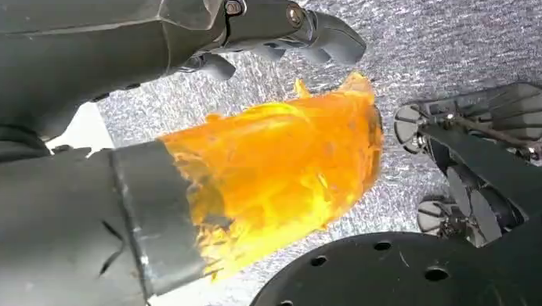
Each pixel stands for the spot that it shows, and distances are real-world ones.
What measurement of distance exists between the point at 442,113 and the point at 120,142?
3.447ft

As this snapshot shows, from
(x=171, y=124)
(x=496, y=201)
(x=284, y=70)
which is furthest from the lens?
(x=171, y=124)

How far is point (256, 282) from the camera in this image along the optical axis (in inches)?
44.56

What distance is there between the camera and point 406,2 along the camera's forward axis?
21.50 inches

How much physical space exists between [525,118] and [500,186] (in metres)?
0.31

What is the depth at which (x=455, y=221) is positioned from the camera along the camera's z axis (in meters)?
0.65

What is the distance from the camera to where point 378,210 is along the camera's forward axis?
30.08 inches

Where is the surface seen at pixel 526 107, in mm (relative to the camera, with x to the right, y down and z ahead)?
(399, -71, 505)

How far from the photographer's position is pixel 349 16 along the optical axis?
1.994 ft

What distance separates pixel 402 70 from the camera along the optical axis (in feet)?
1.96

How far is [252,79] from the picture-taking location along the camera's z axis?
793mm

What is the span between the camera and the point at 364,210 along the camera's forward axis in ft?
2.58

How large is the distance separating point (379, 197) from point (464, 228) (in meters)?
0.18

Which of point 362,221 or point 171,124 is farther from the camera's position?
point 171,124

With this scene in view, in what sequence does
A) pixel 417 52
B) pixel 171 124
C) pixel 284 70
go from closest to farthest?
pixel 417 52 → pixel 284 70 → pixel 171 124

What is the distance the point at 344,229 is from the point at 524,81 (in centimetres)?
50.1

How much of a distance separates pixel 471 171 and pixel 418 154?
323mm

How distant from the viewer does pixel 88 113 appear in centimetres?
120.3

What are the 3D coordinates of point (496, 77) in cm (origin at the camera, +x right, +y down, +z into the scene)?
(36.4, -12.1, 52.2)

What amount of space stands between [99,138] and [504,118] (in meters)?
1.23

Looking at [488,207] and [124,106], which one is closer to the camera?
[488,207]

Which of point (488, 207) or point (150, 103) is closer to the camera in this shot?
point (488, 207)

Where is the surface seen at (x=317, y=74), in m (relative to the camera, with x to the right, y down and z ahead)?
(0.098, -0.165, 0.698)
